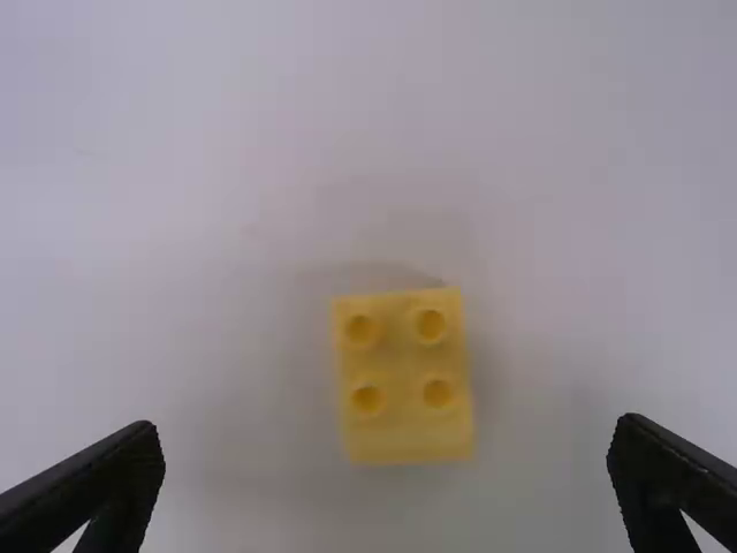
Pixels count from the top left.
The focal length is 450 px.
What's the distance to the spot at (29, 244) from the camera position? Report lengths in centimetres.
Somewhere near 13.4 cm.
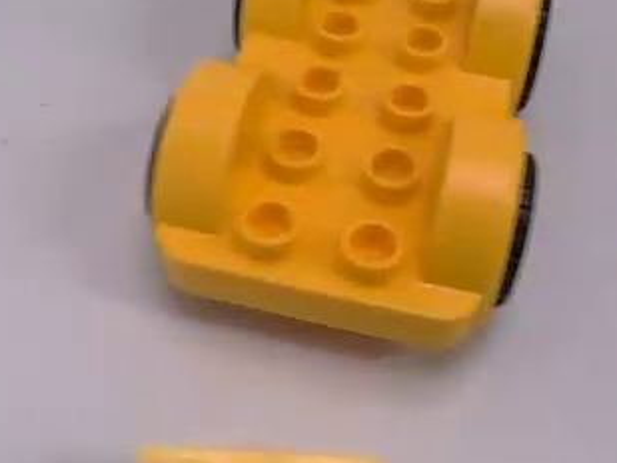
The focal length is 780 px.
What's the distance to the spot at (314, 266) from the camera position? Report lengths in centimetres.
Somewhere near 12.1 cm.
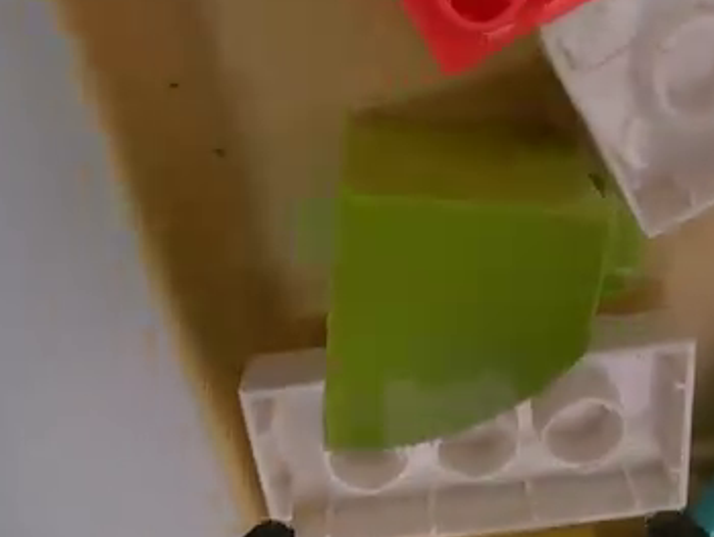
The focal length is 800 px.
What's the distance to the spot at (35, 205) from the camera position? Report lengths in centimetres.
Somewhere near 12.4 cm.
